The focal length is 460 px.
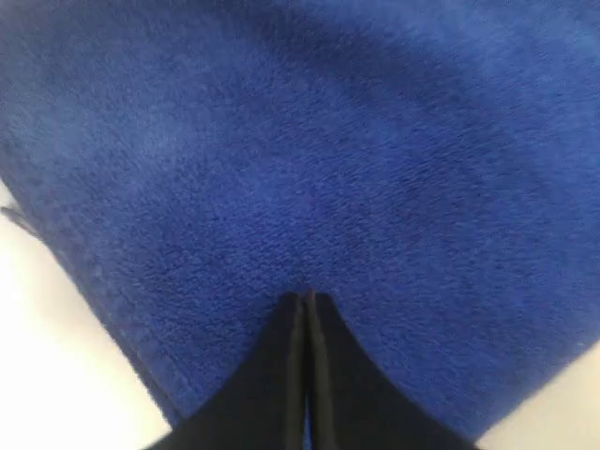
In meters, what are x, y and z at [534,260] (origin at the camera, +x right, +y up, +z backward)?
(0.071, -0.017, -0.139)

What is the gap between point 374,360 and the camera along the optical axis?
0.389ft

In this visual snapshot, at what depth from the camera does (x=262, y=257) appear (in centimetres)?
11.7

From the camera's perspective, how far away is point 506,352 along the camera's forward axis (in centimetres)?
13.0

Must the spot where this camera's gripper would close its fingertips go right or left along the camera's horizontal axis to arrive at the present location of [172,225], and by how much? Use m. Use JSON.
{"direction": "left", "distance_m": 0.033}

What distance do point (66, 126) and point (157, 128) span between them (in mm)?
21

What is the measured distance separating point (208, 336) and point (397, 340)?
0.162ft

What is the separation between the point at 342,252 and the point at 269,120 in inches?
1.62

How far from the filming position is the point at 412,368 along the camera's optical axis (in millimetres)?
121

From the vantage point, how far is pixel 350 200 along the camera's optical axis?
128 millimetres

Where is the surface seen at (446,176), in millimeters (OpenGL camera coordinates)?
(44, 8, -137)

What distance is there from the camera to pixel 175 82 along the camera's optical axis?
121 mm

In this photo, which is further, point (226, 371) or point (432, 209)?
point (432, 209)

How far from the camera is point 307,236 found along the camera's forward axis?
0.400ft

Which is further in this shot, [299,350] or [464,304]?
[464,304]

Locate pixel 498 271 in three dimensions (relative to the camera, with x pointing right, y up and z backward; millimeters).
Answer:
(58, -20, -135)

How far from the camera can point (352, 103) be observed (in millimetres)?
135

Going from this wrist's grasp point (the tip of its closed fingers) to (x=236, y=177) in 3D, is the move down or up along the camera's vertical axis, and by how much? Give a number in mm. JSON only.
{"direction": "up", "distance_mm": 39}

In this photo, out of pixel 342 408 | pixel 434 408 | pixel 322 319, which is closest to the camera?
pixel 342 408

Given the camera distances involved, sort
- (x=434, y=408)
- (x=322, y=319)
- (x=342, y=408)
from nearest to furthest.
1. (x=342, y=408)
2. (x=322, y=319)
3. (x=434, y=408)

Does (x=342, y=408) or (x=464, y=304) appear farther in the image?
(x=464, y=304)

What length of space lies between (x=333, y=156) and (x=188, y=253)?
0.048 m

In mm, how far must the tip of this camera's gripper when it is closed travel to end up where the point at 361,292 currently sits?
18

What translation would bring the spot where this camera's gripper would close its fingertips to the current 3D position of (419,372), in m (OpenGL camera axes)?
(0.030, -0.012, -0.001)

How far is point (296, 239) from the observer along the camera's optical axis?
121 millimetres

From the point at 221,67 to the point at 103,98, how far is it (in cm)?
3.1

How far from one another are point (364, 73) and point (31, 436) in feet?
0.456
